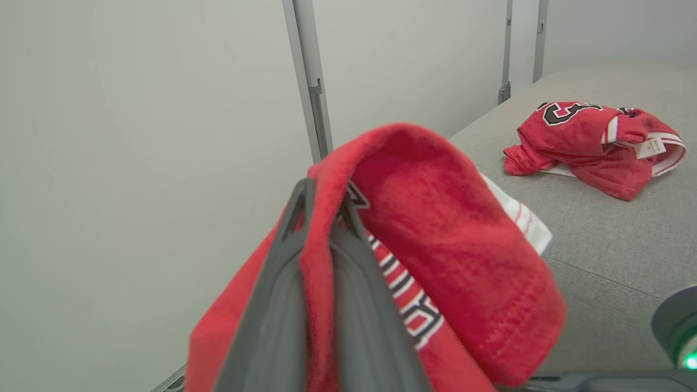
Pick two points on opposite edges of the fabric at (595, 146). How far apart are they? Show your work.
Real span ≈ 10.4 cm
Endpoints: (587, 183), (605, 106)
Apparent span = √((605 - 587)² + (183 - 106)²) = 79 px
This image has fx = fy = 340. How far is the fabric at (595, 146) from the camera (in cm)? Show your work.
Depth = focal length × real span / apparent span = 340 × 10.4 / 79 = 44.8 cm
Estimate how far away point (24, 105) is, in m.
0.407
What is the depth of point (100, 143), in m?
0.474
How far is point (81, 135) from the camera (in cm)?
45.6
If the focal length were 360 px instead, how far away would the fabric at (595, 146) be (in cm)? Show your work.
Depth = focal length × real span / apparent span = 360 × 10.4 / 79 = 47.4 cm
